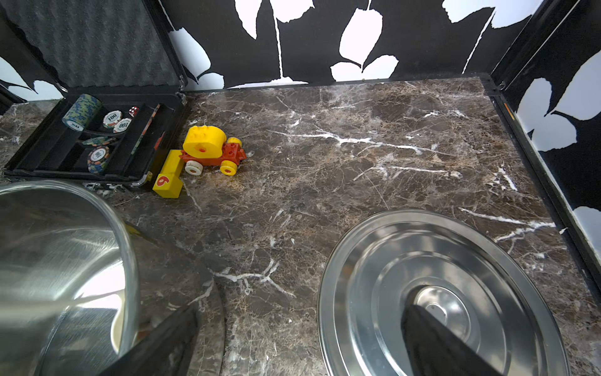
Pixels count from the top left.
Should the hand be moved left or right to match up with the lid at pixel column 405, row 249?

Right.

Sideways, where's the yellow-and-red toy vehicle at pixel column 209, row 149 compared to the fingertips? Answer in mm. A rough figure will do. Spell it out.

Left: one hundred forty-four millimetres.

tcp to the lid at pixel column 405, row 249 along the approach axis, how far
Answer in mm. A rough figure will do. Spell it out.

One hundred sixty-two millimetres.

Estimate how far from the lens the yellow-and-red toy vehicle at pixel column 209, row 149 is. Answer in mm. A rough figure will do. Spell it out.

Three hundred thirty-nine millimetres.

